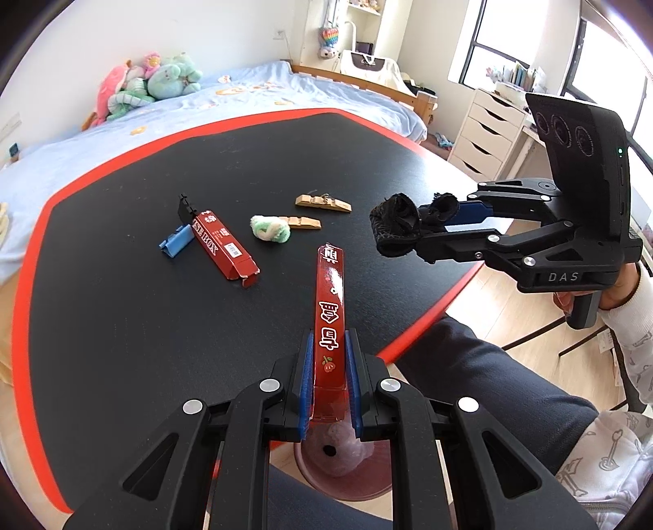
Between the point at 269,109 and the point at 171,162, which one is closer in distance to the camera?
the point at 171,162

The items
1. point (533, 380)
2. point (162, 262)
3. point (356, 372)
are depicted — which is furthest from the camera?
point (533, 380)

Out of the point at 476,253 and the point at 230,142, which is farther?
the point at 230,142

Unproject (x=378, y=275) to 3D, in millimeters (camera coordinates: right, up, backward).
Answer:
(42, 0, -213)

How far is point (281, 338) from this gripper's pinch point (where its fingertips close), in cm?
4.9

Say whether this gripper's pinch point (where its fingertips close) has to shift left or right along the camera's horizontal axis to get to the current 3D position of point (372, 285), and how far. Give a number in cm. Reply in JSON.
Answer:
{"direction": "right", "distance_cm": 3.5}

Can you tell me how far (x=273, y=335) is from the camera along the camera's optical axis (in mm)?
166

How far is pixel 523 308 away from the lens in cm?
83.3

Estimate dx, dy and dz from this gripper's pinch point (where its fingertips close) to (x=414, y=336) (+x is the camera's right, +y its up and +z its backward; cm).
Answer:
(6.5, -1.1, -5.0)

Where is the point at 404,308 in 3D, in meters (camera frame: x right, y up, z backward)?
(0.060, -0.027, -0.195)

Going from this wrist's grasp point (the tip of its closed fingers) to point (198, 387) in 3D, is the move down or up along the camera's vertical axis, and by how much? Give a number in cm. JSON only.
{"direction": "down", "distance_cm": 3.7}

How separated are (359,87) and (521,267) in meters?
1.248

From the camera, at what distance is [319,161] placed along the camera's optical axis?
33.1 cm

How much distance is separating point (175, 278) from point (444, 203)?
21.3 centimetres

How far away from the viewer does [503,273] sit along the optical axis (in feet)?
3.086

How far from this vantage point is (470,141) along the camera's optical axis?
46.36 inches

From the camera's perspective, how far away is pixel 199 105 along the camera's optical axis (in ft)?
2.283

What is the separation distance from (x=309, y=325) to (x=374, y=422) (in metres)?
0.113

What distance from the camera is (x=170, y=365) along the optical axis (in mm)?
138

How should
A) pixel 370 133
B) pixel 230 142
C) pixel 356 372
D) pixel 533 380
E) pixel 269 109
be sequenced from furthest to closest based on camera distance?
pixel 269 109
pixel 370 133
pixel 230 142
pixel 533 380
pixel 356 372

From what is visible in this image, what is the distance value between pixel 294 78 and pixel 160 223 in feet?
4.522

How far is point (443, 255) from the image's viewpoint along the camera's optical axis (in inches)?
5.68

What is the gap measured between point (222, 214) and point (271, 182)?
7.8 centimetres

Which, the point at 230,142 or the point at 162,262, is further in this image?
the point at 230,142

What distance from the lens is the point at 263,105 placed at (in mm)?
708

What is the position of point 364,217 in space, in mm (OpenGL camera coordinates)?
(37, 62, -261)

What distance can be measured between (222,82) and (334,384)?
1550mm
